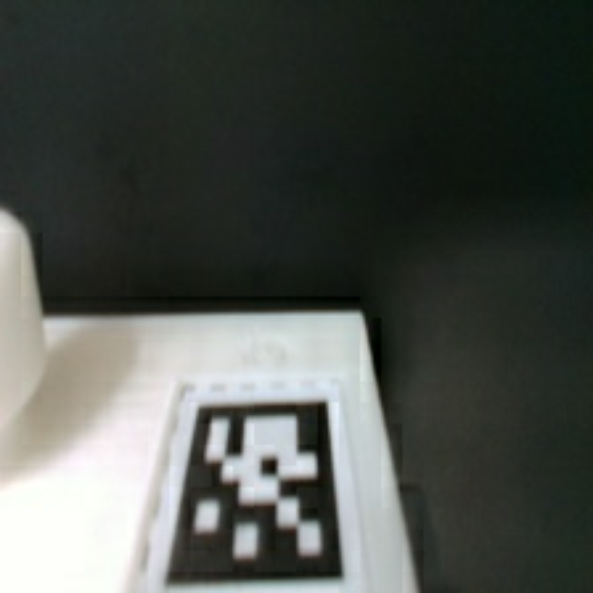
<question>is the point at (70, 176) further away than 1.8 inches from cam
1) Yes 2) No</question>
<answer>1) Yes</answer>
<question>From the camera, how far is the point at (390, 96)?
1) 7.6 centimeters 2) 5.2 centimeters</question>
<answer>1) 7.6 centimeters</answer>
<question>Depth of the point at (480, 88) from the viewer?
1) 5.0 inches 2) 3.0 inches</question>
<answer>2) 3.0 inches</answer>
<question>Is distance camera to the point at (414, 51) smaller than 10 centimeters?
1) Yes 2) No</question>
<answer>1) Yes</answer>
